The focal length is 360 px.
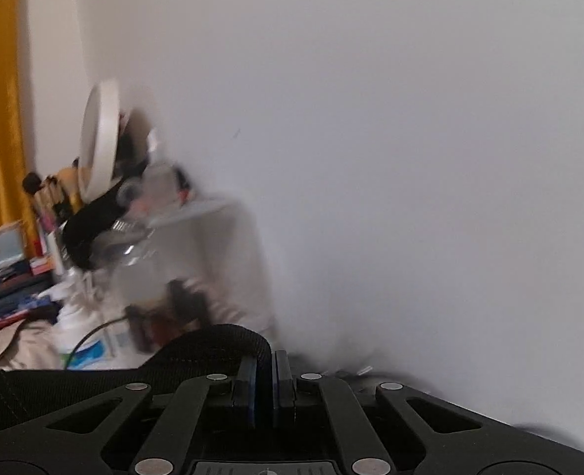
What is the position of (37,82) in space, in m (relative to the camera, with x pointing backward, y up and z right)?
(-0.852, 0.492, -0.746)

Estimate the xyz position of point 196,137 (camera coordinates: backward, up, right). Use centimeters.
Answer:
(-51.4, 14.7, -13.5)

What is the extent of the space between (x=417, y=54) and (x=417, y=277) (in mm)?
172

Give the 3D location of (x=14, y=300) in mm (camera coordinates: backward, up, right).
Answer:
(-695, -136, -659)

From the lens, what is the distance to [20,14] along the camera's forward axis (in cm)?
76.1

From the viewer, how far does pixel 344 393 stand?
85 millimetres

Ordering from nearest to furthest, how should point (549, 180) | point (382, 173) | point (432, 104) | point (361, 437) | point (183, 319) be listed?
1. point (361, 437)
2. point (549, 180)
3. point (432, 104)
4. point (382, 173)
5. point (183, 319)

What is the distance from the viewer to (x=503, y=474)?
4.8cm

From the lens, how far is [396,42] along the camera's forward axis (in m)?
0.242

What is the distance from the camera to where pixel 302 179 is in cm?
37.1

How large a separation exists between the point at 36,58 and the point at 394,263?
3.795 feet

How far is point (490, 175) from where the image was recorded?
217mm

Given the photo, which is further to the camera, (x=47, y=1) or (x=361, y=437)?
(x=47, y=1)

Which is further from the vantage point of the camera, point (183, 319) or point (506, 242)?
point (183, 319)

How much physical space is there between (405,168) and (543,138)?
114 millimetres

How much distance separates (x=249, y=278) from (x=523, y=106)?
0.390m

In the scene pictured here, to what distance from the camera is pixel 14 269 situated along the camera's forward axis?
78.0 cm

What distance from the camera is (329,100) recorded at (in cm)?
31.7

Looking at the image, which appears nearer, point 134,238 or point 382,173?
point 382,173

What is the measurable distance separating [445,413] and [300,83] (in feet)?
1.064

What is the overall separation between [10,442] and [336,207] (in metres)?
0.319

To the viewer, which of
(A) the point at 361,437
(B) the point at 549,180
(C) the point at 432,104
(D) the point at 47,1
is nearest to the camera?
(A) the point at 361,437

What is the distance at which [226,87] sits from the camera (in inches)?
16.85
